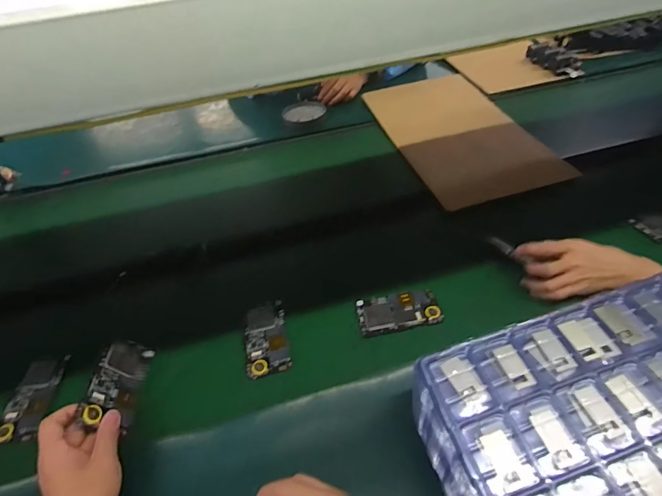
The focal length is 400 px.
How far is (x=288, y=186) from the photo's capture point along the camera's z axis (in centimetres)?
89.3

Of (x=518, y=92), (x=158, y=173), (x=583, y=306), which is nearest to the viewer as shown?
(x=583, y=306)

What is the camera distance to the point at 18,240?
77.7 cm

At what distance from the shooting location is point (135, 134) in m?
1.07

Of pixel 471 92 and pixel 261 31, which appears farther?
pixel 471 92

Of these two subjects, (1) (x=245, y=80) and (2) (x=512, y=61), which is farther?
(2) (x=512, y=61)

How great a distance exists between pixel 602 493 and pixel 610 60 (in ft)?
4.10

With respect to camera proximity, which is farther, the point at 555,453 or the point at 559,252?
the point at 559,252

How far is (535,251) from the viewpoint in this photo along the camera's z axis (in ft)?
1.93

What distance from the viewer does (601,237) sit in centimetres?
65.1

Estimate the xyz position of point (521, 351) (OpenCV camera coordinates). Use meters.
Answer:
(0.193, 0.104, 0.396)

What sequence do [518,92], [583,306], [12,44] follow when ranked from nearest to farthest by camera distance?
[12,44] → [583,306] → [518,92]

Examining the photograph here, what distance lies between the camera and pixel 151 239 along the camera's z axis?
0.75 meters

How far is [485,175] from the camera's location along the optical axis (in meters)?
0.83

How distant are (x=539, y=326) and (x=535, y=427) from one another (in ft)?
0.34

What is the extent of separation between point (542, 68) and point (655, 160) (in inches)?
21.85

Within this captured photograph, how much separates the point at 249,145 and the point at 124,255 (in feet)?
1.34

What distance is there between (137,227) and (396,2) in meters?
0.69

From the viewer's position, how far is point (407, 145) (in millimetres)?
913

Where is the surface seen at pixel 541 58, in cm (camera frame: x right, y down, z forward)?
(59.9, -53.8, 111.4)

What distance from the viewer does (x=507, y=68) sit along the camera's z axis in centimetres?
116.7

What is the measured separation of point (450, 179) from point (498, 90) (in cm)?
54.1

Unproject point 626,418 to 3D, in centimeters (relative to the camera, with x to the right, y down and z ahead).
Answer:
(25.7, 14.8, 33.9)
